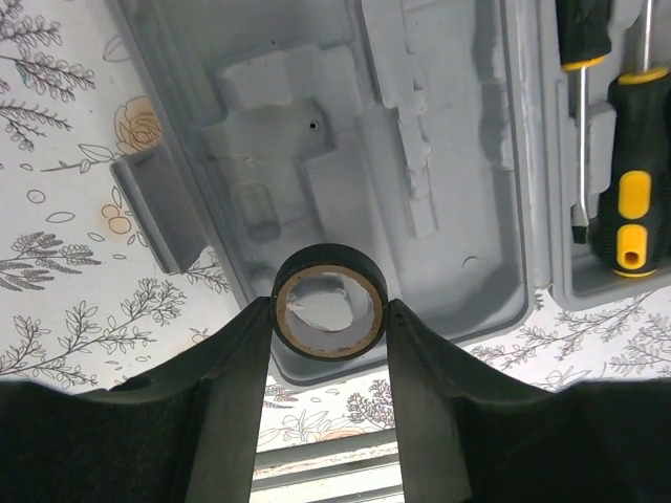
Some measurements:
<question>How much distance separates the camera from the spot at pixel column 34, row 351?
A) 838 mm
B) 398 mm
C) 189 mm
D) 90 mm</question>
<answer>C</answer>
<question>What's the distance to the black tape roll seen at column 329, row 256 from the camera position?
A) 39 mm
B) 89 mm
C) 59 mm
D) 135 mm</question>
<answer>D</answer>
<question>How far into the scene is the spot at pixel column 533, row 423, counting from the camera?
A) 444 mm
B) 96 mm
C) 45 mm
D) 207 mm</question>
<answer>C</answer>
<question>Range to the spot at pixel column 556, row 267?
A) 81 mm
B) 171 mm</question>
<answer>B</answer>
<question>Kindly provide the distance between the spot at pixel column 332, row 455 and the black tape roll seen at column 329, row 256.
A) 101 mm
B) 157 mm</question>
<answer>B</answer>
